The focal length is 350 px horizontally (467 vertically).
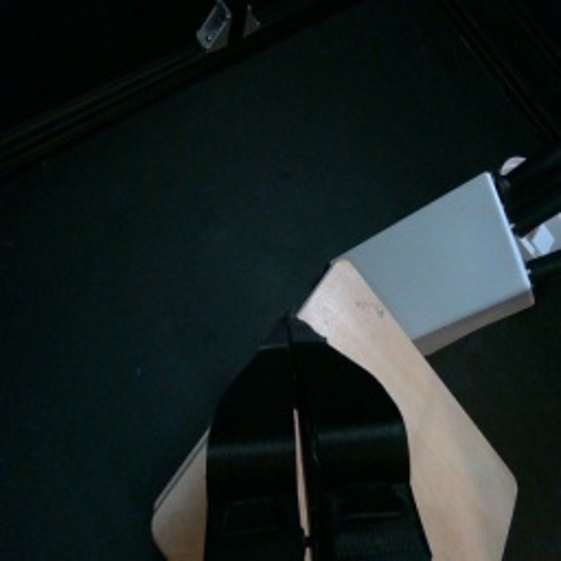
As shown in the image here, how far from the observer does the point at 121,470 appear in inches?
9.72

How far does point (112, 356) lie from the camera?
269 millimetres

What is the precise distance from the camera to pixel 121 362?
269 mm

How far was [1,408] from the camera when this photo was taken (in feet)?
0.770

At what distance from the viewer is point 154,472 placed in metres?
0.251
